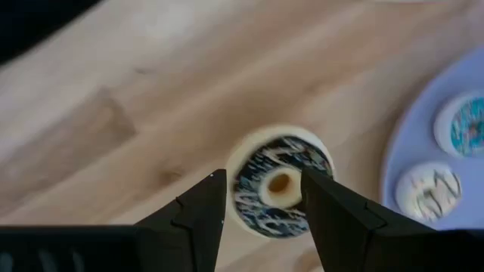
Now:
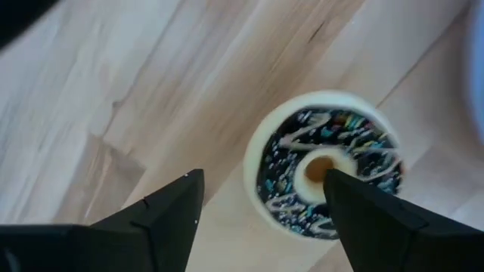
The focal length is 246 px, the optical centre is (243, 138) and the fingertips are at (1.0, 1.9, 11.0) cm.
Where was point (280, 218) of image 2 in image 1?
[242, 209]
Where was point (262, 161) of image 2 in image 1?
[247, 161]
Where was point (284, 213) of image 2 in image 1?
[246, 206]
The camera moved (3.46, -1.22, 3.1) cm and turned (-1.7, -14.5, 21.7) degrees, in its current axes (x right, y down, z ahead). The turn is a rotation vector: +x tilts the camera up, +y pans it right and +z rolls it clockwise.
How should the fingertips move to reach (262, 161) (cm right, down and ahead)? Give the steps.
In image 1: (247, 161)
Lens distortion: small
Corrected for the turn = (247, 161) rotated by (1.7, 14.5, -21.7) degrees = (317, 139)
Shift in x = 317 - 262 = 55 px
Pixels from centre = 317 - 243 = 74 px
Depth = (focal length × move right - pixels from centre × move ahead) / shift = (246 × 3.46 - 74 × 3.1) / 55 = (851.16 - 229.4) / 55 = 621.76 / 55 = 11.3 cm
Right of the camera = (x - centre x) × depth / focal length = (262 - 243) × 11.3 / 246 = 0.9 cm
Down from the camera = (y - centre y) × depth / focal length = (161 - 138) × 11.3 / 246 = 1.1 cm
From the fingertips = (right, down, depth) - fingertips = (0.9, 1.1, 11.3) - (1.0, 1.9, 11.0) = (-0.1, -0.8, 0.3) cm
Would the fingertips close on that exact spot? maybe
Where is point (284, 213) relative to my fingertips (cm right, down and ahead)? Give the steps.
In image 1: (246, 206)
Lens distortion: small
Corrected for the turn = (246, 206) rotated by (1.7, 14.5, -21.7) degrees = (333, 183)
Shift in x = 333 - 284 = 49 px
Pixels from centre = 333 - 243 = 90 px
Depth = (focal length × move right - pixels from centre × move ahead) / shift = (246 × 3.46 - 90 × 3.1) / 49 = (851.16 - 279) / 49 = 572.16 / 49 = 11.7 cm
Right of the camera = (x - centre x) × depth / focal length = (284 - 243) × 11.7 / 246 = 1.9 cm
Down from the camera = (y - centre y) × depth / focal length = (213 - 138) × 11.7 / 246 = 3.6 cm
From the fingertips = (right, down, depth) - fingertips = (1.9, 3.6, 11.7) - (1.0, 1.9, 11.0) = (0.9, 1.7, 0.7) cm
Would the fingertips close on that exact spot? no
